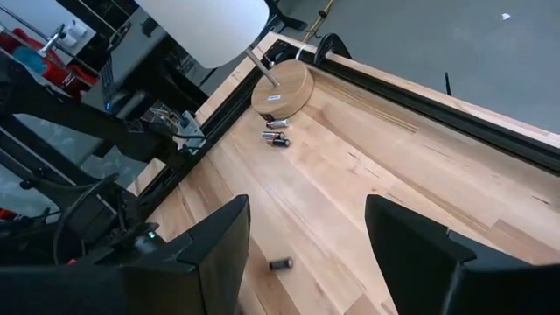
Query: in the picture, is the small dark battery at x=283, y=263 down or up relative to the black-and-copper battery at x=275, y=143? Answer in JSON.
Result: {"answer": "down"}
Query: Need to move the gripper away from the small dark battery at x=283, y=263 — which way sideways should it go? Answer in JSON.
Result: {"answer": "right"}
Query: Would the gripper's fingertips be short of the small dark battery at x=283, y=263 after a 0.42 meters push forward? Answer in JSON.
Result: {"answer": false}
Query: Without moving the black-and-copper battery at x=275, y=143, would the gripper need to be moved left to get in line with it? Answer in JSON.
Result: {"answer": true}
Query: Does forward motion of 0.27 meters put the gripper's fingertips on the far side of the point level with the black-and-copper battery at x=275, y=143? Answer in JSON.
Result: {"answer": false}
